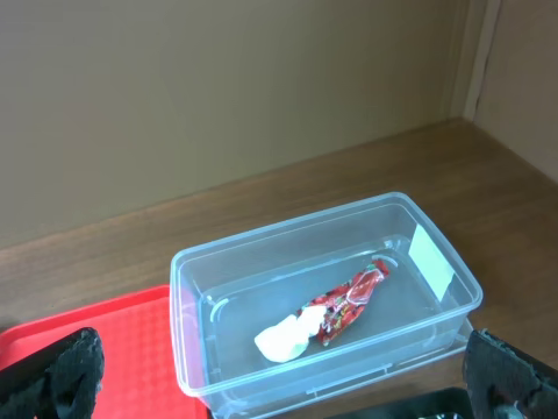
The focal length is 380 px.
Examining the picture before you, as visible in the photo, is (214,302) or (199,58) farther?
(199,58)

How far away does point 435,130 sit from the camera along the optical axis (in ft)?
2.508

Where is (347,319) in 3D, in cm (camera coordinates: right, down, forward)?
(8.4, 13.6, 46.5)

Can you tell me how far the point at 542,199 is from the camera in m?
0.590

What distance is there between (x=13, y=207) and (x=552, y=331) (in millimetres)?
810

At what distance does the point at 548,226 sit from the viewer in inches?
21.68

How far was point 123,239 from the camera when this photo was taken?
2.141 feet

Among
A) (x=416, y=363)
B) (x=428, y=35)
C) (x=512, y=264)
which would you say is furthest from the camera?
(x=428, y=35)

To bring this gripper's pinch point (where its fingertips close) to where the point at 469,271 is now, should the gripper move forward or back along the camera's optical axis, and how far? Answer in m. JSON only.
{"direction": "forward", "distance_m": 0.298}

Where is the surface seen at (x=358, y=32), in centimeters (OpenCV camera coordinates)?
(13.1, -29.2, 61.6)

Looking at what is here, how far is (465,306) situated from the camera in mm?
366

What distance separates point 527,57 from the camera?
0.611 meters

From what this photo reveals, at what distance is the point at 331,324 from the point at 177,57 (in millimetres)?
437

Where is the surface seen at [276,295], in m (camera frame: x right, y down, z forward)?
(-0.004, 0.118, 0.522)

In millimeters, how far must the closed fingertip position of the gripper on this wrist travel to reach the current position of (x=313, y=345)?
380

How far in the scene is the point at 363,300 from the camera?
481mm

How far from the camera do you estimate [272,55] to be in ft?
1.968

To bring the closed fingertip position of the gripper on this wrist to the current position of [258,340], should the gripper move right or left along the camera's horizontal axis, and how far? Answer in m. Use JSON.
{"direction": "left", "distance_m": 0.025}

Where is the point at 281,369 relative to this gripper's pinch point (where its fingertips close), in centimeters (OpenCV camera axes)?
(0.2, 11.5, 25.8)

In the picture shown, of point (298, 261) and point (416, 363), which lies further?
point (298, 261)

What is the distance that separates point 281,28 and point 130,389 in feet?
1.778

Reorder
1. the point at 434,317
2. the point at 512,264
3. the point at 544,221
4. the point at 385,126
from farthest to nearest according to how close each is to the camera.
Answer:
the point at 385,126, the point at 544,221, the point at 512,264, the point at 434,317

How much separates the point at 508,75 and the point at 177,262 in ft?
2.101

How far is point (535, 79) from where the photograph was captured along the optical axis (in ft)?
1.996

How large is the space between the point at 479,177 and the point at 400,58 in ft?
0.824

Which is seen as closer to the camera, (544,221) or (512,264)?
(512,264)

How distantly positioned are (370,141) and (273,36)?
0.973 feet
